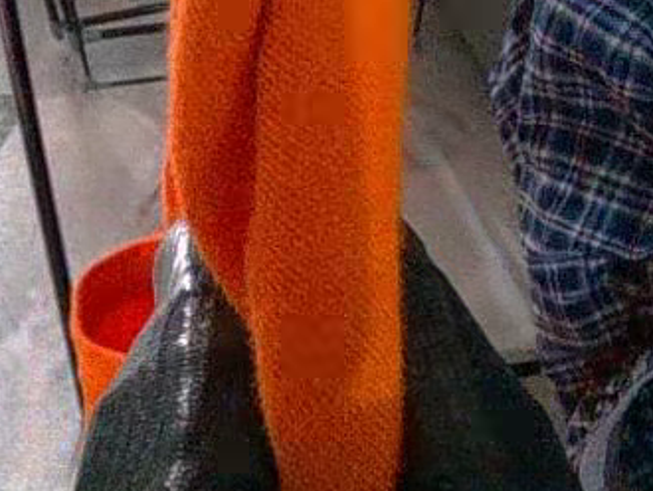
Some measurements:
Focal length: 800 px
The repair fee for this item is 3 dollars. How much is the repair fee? The repair fee is 3 dollars.
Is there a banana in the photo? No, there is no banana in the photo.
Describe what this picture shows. A length of orange textured fabric hangs down the middle between dark, slightly shiny shapes, with dark plaid fabric on the right and a pale grey floor behind.
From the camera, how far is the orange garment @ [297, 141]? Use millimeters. About 56 mm
